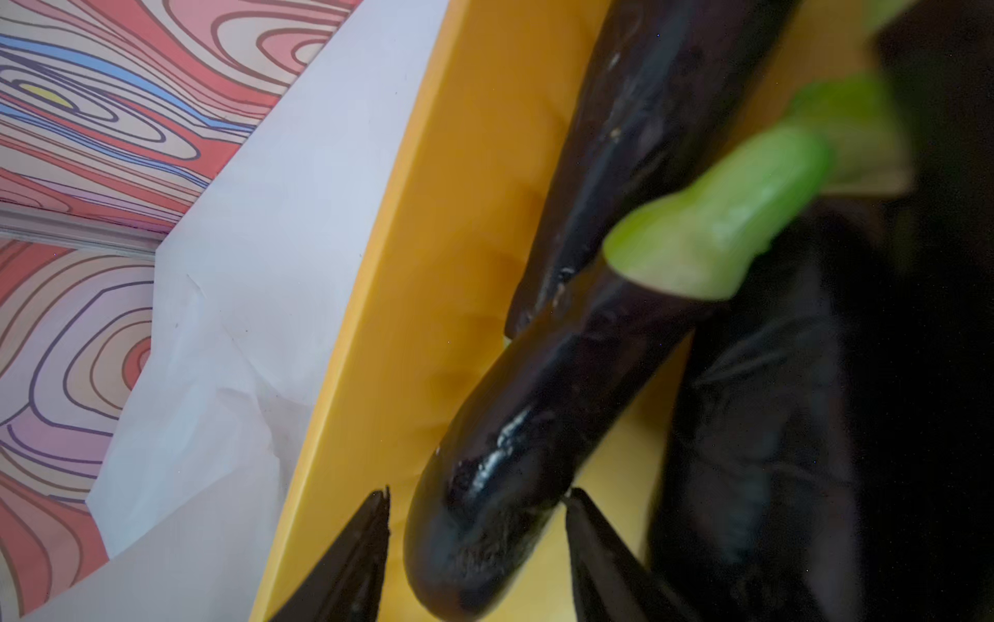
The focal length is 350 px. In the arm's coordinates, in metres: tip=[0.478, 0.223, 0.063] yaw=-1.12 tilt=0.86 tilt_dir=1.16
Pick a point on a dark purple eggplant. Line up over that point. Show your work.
Dark purple eggplant: at (512, 456)
Spot straight below the gripper: (482, 509)
Offset right in the image ≈ 0.016 m
Offset up in the image ≈ 0.018 m
Image right, in the arm's axes = (cos(yaw), sin(yaw)) = (cos(-1.12), sin(-1.12)) = (0.436, -0.900)
Image up, in the arm's axes = (-sin(yaw), cos(yaw)) = (0.900, 0.436)
Move = offset right × image right + offset up × image up = 0.016 × (0.436, -0.900) + 0.018 × (0.900, 0.436) = (0.023, -0.007) m
Target = tip + move = (0.478, 0.223) + (0.023, -0.007) = (0.501, 0.216) m
Distance to move = √(0.023² + (-0.007)²) = 0.024 m
Lined up before moving (within 0.02 m)? 0.024 ≥ 0.02, so no
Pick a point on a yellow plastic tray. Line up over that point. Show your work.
Yellow plastic tray: at (387, 323)
Spot straight below the gripper: (482, 509)
Offset right in the image ≈ -0.025 m
Offset up in the image ≈ 0.048 m
Image right, in the arm's axes = (cos(yaw), sin(yaw)) = (cos(-1.12), sin(-1.12)) = (0.436, -0.900)
Image up, in the arm's axes = (-sin(yaw), cos(yaw)) = (0.900, 0.436)
Move = offset right × image right + offset up × image up = -0.025 × (0.436, -0.900) + 0.048 × (0.900, 0.436) = (0.032, 0.043) m
Target = tip + move = (0.478, 0.223) + (0.032, 0.043) = (0.510, 0.266) m
Distance to move = √(0.032² + 0.043²) = 0.054 m
Lined up before moving (within 0.02 m)? 0.054 ≥ 0.02, so no
